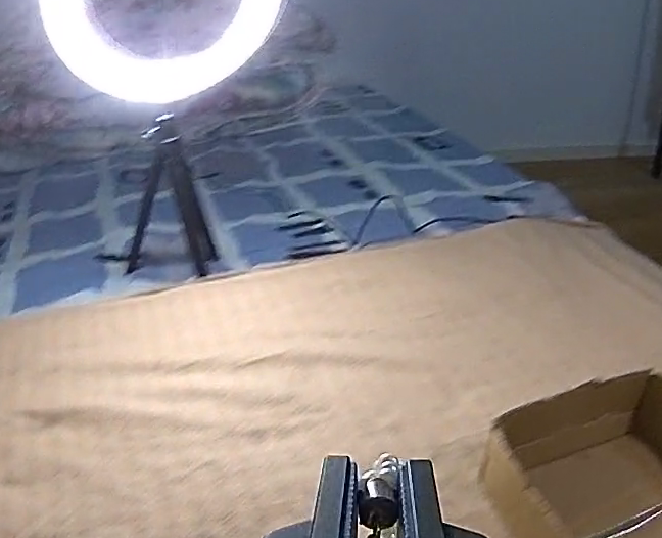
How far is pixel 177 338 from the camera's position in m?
0.610

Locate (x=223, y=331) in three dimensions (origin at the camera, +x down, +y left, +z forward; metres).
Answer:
(0.061, 0.107, 0.619)

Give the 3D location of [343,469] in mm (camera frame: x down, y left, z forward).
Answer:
(38, -2, 116)

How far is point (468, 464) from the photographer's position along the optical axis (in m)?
0.463

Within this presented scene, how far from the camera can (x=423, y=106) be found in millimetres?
1937

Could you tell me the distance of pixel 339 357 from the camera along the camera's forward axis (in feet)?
1.923

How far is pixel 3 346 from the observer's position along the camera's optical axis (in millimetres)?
589

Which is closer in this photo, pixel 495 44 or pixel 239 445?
pixel 239 445

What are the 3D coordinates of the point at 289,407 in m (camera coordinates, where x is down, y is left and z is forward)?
(0.116, 0.036, 0.524)

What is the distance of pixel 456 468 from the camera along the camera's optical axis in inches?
18.05

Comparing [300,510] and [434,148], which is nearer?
[300,510]

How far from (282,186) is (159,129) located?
37.4 centimetres

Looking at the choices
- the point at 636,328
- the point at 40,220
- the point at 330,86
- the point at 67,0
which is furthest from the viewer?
the point at 330,86

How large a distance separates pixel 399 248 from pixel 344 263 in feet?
0.263

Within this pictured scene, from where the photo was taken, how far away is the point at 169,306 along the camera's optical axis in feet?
2.162

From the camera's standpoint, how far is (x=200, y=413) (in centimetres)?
51.5

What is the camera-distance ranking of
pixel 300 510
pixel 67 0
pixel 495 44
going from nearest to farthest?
pixel 300 510 → pixel 67 0 → pixel 495 44

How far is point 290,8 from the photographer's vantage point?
1.157m

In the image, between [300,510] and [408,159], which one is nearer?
[300,510]

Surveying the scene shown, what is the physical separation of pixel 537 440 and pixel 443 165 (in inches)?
30.29

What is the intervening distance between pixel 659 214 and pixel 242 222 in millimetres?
1479

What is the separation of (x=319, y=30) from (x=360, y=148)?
0.850ft

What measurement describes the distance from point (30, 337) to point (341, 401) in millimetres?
337
